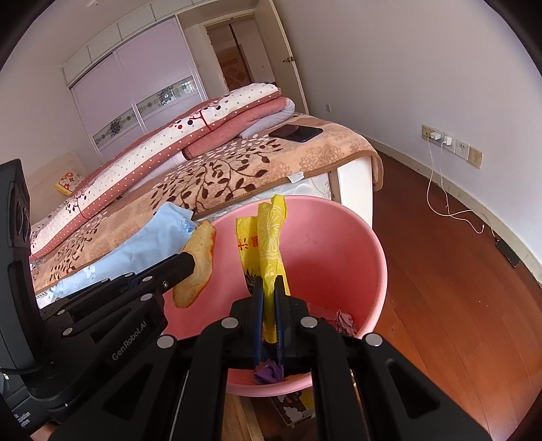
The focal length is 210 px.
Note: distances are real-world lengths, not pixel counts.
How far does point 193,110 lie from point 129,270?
4.723 ft

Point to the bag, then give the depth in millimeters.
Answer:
(268, 244), 119 millimeters

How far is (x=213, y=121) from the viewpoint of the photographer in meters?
0.544

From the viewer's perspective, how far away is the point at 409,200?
0.899m

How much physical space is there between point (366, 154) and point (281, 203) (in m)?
0.359

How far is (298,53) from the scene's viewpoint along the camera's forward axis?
1.700m

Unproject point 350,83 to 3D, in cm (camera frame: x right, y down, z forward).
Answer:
(65.8, -119.3, 129.6)

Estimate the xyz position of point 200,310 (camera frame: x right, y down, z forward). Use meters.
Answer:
(-0.084, 0.097, 0.231)

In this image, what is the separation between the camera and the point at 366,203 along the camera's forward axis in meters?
0.509

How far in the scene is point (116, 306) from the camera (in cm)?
8.0

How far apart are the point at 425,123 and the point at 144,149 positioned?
4.420 feet

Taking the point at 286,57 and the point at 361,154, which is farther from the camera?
the point at 286,57

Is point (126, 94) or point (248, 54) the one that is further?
point (248, 54)

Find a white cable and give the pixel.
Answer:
(447, 204)

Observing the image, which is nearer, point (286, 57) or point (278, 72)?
point (286, 57)

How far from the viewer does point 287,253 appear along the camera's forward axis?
0.995 feet

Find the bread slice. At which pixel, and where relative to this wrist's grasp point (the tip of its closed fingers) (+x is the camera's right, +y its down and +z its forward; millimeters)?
(196, 263), offset (-57, -11, 25)

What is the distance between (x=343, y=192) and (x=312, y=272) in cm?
25.6

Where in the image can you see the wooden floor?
[457,288]

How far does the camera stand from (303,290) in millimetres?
330

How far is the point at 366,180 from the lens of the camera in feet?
1.530
